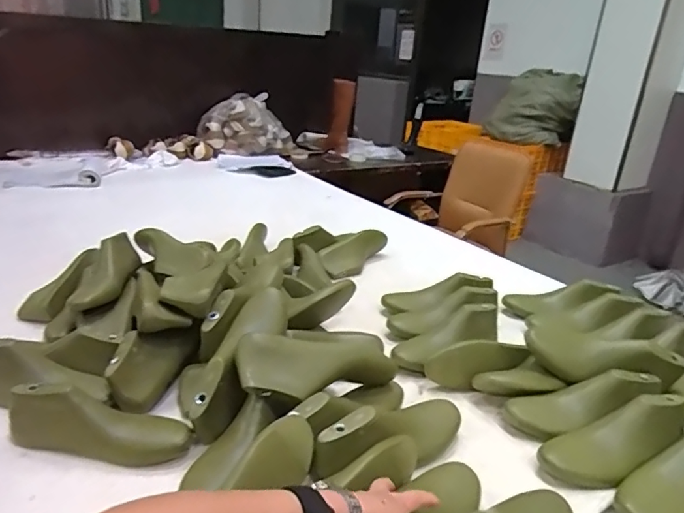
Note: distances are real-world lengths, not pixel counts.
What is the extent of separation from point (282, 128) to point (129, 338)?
1903 millimetres

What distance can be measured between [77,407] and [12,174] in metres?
1.511

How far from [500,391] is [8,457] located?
72.2 cm

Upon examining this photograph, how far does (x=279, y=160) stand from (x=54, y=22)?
3.393 ft

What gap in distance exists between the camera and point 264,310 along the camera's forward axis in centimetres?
83.0

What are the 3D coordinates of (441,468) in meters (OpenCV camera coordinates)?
(0.127, 0.272, 0.663)

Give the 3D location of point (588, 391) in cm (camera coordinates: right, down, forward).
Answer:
(38.0, 21.0, 81.5)

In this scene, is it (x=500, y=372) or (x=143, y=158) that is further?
(x=143, y=158)

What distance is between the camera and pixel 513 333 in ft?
3.669

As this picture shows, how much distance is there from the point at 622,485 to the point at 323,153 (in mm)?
2288

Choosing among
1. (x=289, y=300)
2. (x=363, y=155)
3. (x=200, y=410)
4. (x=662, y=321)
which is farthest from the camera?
(x=363, y=155)

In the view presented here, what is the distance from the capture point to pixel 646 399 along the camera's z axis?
0.759 meters

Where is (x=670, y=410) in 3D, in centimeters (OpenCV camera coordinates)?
(47.3, 22.2, 76.6)

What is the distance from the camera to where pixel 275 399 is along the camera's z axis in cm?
68.3

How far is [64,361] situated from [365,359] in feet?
1.535

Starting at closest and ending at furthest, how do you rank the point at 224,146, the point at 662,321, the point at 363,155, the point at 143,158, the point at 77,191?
the point at 662,321, the point at 77,191, the point at 143,158, the point at 224,146, the point at 363,155

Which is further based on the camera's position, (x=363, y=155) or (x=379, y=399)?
(x=363, y=155)

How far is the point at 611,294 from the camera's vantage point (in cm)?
107.6

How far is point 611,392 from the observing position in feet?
2.634

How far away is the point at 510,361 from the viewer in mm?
882

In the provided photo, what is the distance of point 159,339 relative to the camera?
0.798 m

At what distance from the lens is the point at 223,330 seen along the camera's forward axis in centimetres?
80.0

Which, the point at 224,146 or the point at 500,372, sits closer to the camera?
the point at 500,372
